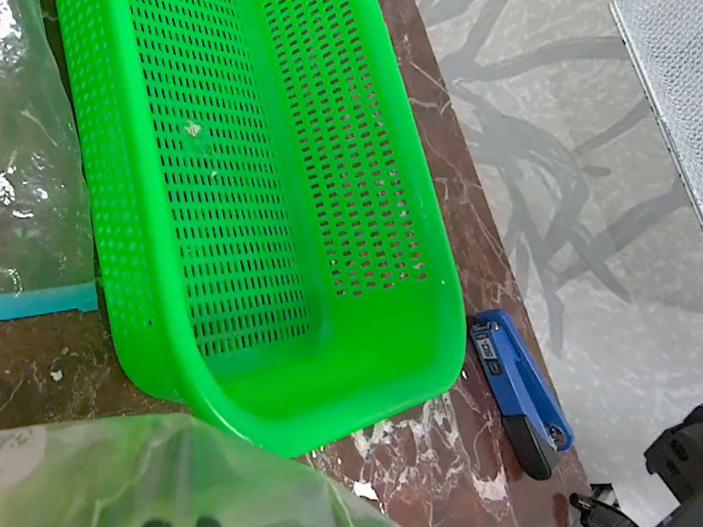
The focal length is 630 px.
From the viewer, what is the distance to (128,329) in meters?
0.308

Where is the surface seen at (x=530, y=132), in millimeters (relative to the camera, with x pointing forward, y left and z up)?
(854, -209, 158)

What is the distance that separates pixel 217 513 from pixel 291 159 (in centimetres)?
39.6

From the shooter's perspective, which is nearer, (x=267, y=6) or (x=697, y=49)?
(x=267, y=6)

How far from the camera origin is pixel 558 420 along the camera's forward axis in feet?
2.353

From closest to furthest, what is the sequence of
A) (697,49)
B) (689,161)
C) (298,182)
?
(298,182) < (689,161) < (697,49)

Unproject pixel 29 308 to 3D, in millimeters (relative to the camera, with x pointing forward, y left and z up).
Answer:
(295, 165, -23)

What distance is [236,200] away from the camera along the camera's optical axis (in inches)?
17.45

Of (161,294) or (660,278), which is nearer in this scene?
(161,294)

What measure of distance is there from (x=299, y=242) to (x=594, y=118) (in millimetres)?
474

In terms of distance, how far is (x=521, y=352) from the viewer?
2.292 ft

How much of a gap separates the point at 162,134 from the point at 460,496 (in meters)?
0.388

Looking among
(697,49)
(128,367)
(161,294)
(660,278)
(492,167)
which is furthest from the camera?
(492,167)

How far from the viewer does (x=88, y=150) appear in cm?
32.6

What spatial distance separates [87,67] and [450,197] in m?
0.500

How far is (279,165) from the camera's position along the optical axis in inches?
19.59

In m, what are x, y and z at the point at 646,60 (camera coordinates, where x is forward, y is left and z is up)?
(0.696, -0.277, 0.192)

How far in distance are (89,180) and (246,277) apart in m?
0.137

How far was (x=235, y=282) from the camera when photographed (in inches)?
16.60

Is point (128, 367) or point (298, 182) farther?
point (298, 182)

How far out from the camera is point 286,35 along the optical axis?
509 millimetres

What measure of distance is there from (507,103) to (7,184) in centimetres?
69.4

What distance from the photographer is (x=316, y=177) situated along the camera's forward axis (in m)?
0.501
